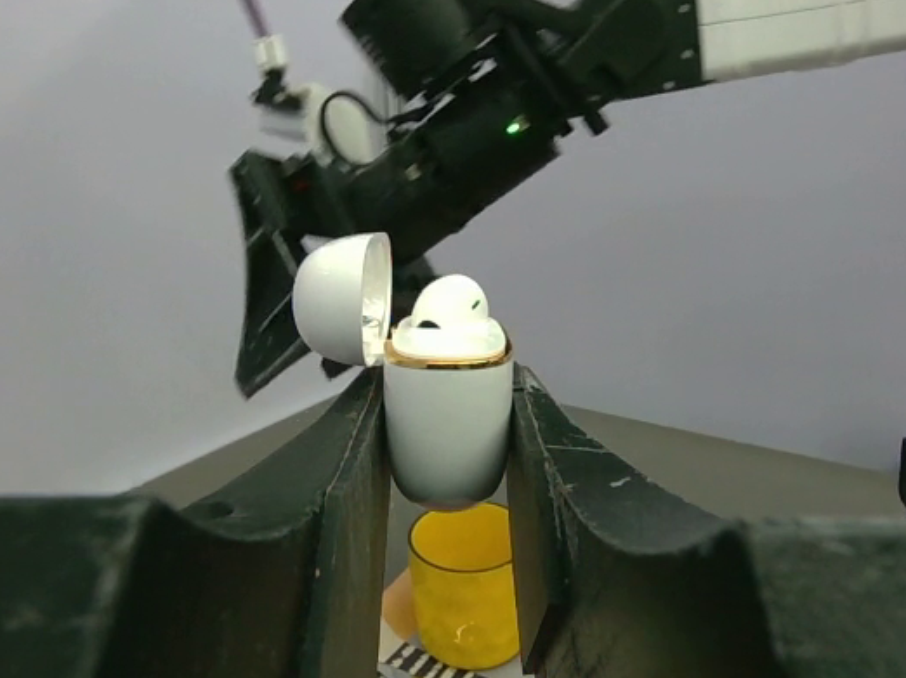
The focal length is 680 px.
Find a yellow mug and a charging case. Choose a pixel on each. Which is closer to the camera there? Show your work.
Yellow mug: pixel (460, 550), depth ≈ 52.8 cm
Charging case: pixel (445, 373), depth ≈ 10.7 cm
Depths: 10.7 < 52.8
Answer: charging case
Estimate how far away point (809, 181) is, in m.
0.740
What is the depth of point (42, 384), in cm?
69.6
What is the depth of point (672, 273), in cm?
85.6
